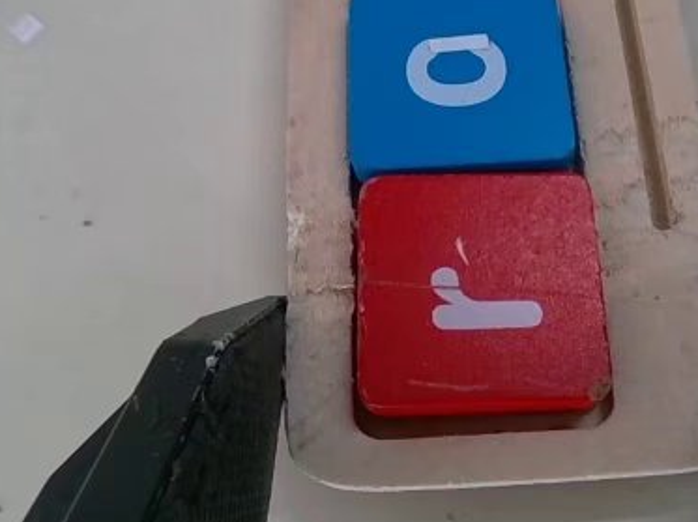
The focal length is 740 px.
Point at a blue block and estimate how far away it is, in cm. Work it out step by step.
Location: (457, 70)
Opposite edges: (348, 86), (565, 72)
Size in pixels = √((565 - 348)² + (86 - 72)²) = 217 px
Physical size ≈ 3.1 cm
Distance from the camera = focal length × physical size / size in pixels = 740 × 3.1 / 217 = 10.6 cm
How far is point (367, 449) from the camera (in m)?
0.093
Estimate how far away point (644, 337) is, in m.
0.097
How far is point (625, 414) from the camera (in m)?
0.094
